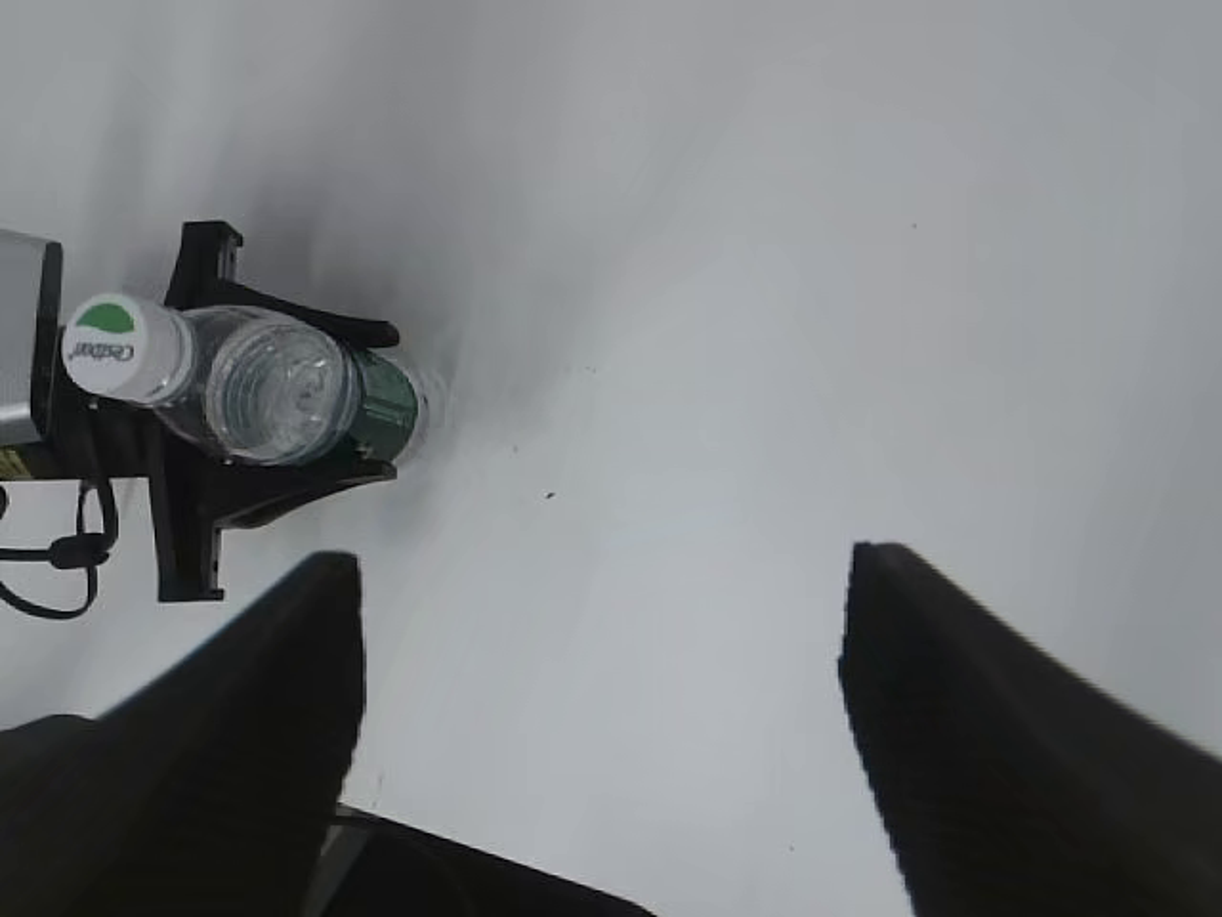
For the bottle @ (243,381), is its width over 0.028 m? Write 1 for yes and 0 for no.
1
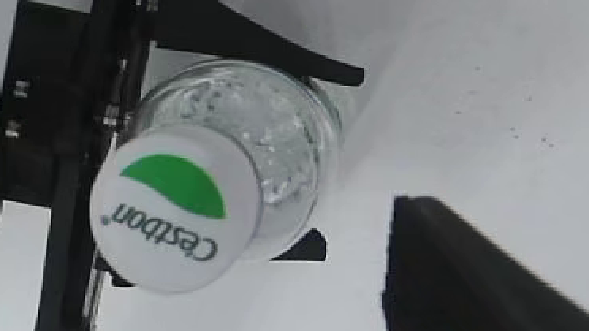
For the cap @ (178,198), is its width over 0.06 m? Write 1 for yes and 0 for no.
0
